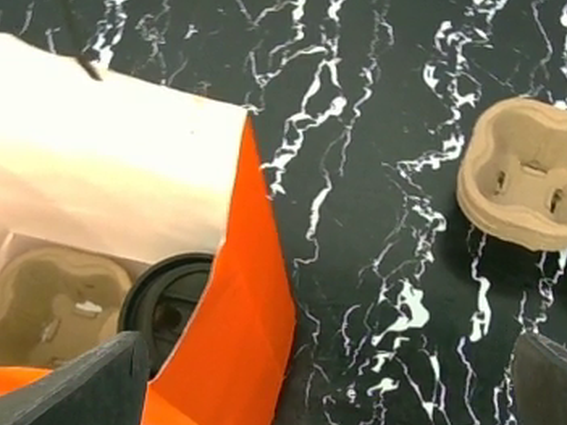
**Question:** Work out whether the point at (453, 341) or the point at (390, 144) is the more distant one.
**Answer:** The point at (390, 144).

**Question:** Distance of the point at (58, 68) from camera < 56 centimetres? Write 1 for yes and 0 for no.
**Answer:** 1

**Question:** Depth to the point at (181, 377), please.
**Answer:** 22.8 centimetres.

**Question:** Kindly provide the distance between the point at (390, 144) and the point at (566, 167).
**Answer:** 14.4 centimetres.

